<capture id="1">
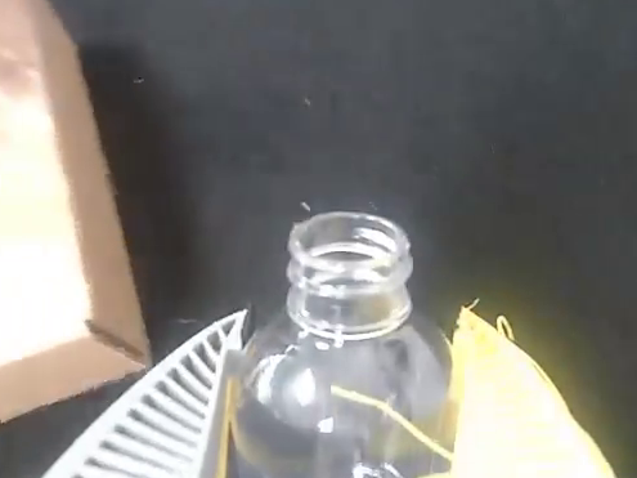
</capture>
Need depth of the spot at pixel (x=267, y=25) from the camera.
The camera is 11.4 inches from the spot at pixel (x=267, y=25).
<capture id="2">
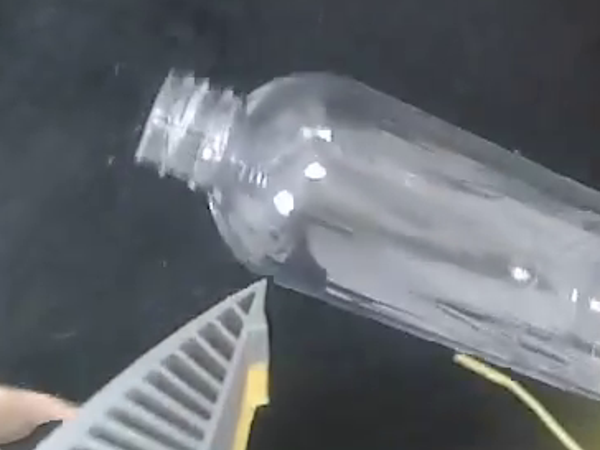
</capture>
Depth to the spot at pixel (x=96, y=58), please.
6.5 inches.
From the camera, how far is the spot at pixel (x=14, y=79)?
6.6 inches.
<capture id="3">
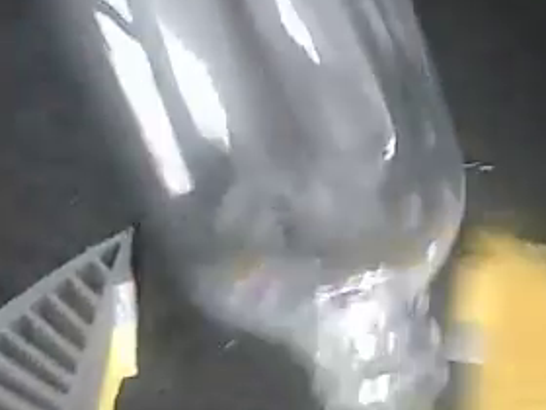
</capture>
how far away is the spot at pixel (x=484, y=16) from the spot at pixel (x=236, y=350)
Roughly 3.4 inches in a straight line.
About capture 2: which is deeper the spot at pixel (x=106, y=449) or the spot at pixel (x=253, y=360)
I think the spot at pixel (x=253, y=360).
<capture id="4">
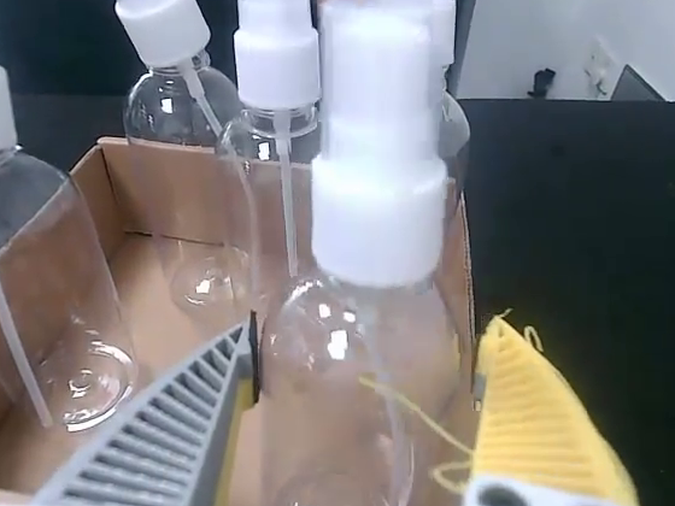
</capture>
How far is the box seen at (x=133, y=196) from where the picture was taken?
Close to 9.4 inches.
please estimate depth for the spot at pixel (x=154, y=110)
About 6.7 inches.
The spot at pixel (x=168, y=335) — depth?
Roughly 9.0 inches from the viewpoint.
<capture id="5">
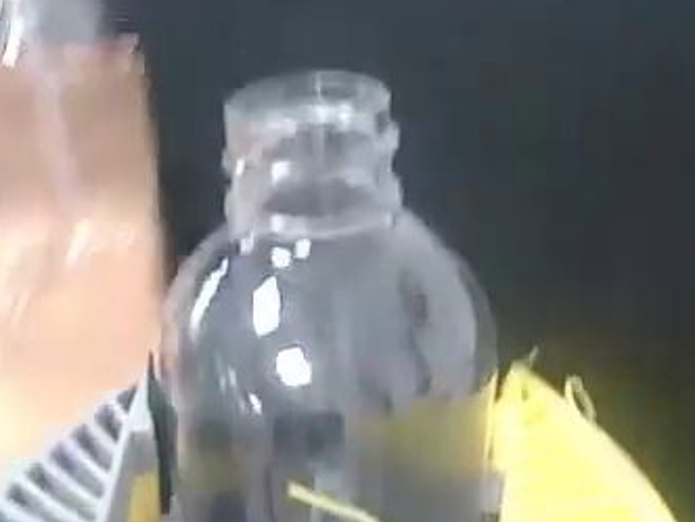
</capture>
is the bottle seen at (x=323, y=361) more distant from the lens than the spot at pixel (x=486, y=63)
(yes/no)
no
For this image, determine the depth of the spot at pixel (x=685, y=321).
Somewhere near 12.8 inches.
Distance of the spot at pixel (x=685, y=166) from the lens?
Roughly 14.4 inches.
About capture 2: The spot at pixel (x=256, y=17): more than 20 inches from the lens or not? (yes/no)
no
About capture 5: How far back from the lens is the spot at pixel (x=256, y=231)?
4.3 inches.
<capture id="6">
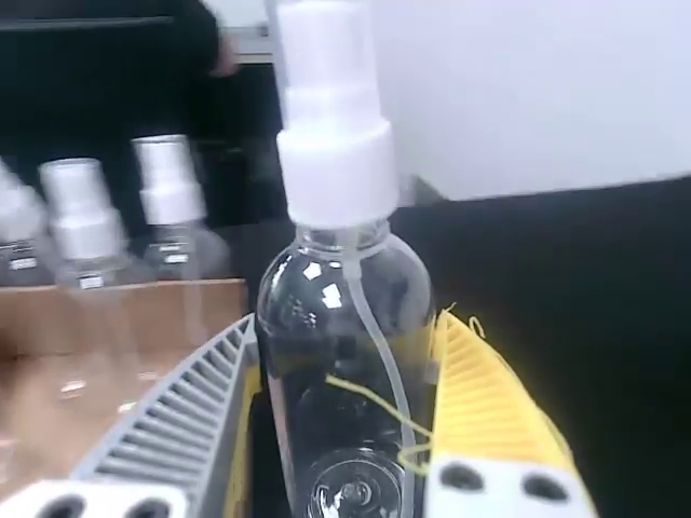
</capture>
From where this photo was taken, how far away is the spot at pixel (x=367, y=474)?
The camera is 4.7 inches from the spot at pixel (x=367, y=474).
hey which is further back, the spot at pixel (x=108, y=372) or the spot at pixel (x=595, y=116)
The spot at pixel (x=595, y=116) is the more distant one.
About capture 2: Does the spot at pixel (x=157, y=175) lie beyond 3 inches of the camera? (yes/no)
yes
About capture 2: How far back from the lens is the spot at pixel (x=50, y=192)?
Maybe 7.1 inches.
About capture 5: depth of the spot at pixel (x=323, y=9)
Estimated at 16.7 inches.
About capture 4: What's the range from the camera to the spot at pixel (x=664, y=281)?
Looks like 11.1 inches.
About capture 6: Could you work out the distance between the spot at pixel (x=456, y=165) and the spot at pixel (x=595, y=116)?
I'd say 15.7 inches.
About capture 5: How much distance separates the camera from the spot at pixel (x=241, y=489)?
It's about 4.4 inches away.
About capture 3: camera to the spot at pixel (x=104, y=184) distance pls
Depth: 6.8 inches.
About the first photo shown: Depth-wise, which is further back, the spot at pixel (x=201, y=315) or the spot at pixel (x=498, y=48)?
the spot at pixel (x=498, y=48)
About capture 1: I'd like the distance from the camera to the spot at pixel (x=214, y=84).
I'd say 10.9 inches.
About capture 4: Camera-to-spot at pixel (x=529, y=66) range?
61.2 inches or so.
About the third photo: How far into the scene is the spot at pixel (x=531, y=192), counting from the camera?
That's 6.7 inches.
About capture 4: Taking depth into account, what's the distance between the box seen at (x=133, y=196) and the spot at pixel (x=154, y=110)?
roughly 3.1 inches
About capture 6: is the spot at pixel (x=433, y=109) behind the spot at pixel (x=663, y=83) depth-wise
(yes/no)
yes
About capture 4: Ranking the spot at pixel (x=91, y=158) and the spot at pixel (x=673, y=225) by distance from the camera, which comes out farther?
The spot at pixel (x=673, y=225), it's more distant.
